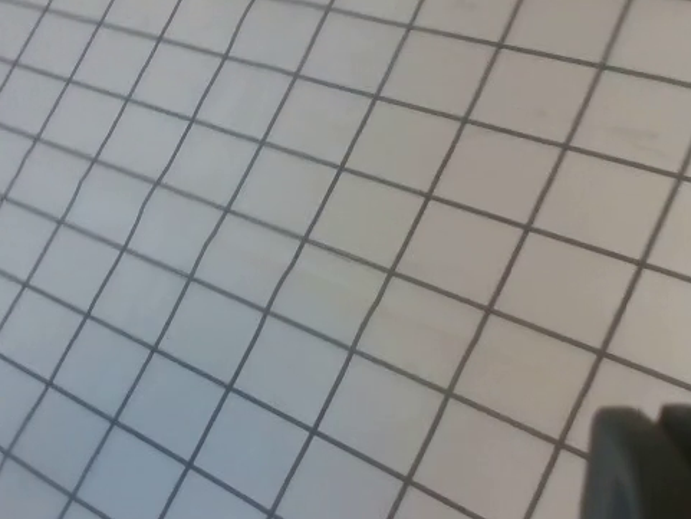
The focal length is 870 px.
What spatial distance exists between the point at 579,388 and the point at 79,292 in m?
0.26

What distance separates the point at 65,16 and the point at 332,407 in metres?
0.31

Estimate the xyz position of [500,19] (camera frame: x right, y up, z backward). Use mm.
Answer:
(72, 112, -416)

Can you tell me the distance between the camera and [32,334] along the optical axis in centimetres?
45.7

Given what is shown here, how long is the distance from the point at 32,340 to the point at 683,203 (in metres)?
0.32

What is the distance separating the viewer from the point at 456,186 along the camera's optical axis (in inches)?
15.52

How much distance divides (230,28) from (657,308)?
0.27 m

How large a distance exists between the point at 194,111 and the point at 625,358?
0.26 meters

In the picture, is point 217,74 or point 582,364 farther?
point 217,74

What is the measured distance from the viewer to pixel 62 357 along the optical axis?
444 mm

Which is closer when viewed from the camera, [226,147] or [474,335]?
[474,335]

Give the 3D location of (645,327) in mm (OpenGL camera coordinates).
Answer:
(116, -26, -341)

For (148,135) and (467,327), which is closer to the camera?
(467,327)

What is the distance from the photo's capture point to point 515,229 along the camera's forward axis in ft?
1.23

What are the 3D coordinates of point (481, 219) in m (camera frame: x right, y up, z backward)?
(0.060, 0.018, -0.383)

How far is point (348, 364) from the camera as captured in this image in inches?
15.11

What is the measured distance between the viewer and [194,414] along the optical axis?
405 mm

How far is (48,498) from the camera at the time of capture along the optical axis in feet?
1.37

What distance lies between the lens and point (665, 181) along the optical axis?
0.36m

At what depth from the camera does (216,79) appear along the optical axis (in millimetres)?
471

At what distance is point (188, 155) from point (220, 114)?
1.09 inches
